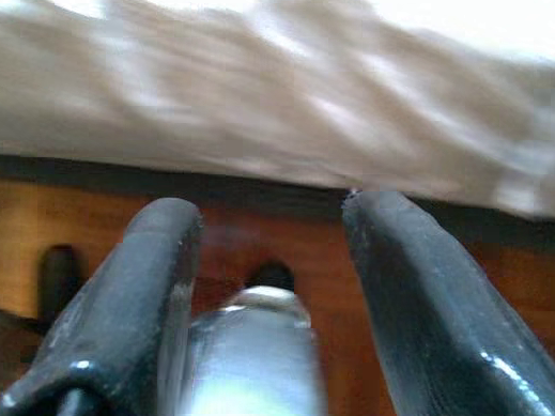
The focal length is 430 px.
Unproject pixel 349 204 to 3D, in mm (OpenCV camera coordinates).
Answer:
(17, -1, 104)

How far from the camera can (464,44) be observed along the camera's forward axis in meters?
0.24

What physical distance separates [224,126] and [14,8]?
0.15 meters

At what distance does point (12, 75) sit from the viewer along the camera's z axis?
27.3cm

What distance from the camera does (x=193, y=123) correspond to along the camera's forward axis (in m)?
0.32

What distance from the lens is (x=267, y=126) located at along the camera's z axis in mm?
319

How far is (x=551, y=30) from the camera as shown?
224mm

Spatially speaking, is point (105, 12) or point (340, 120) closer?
point (105, 12)

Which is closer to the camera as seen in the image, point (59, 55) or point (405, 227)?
point (405, 227)

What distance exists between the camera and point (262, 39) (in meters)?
0.26

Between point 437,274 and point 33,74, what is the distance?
296 millimetres

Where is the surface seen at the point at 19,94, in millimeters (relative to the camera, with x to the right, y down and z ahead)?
(-183, -80, 290)

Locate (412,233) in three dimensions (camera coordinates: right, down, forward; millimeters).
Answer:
(23, 4, 75)

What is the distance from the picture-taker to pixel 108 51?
26.1 centimetres

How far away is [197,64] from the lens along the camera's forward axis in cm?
27.2

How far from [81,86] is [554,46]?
285mm

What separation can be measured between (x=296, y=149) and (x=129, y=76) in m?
0.13

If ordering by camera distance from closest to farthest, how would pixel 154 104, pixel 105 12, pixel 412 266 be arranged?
pixel 412 266, pixel 105 12, pixel 154 104

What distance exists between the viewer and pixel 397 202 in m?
0.09

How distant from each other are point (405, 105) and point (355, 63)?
0.04 m

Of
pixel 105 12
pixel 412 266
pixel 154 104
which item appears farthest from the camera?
pixel 154 104

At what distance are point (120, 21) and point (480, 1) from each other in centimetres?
20.8
